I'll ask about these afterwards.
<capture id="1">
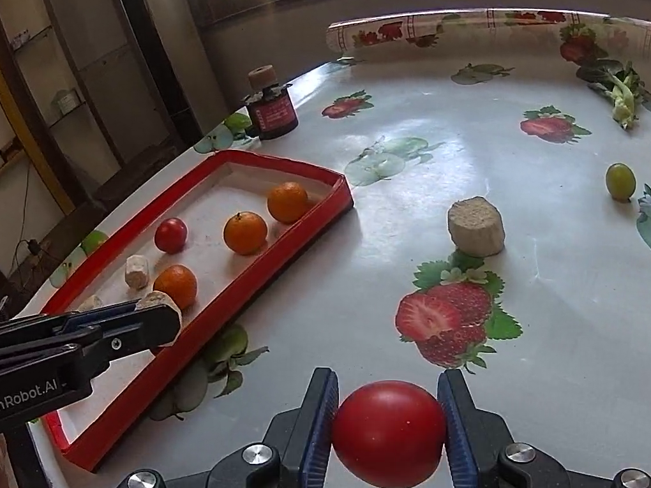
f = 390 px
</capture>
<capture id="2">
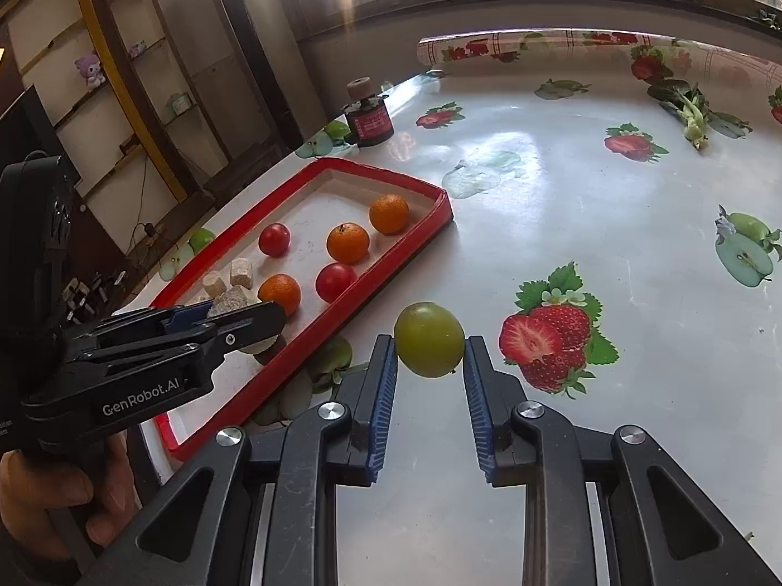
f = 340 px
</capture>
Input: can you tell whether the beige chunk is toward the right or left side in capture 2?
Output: left
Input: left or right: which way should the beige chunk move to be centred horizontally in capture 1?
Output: left
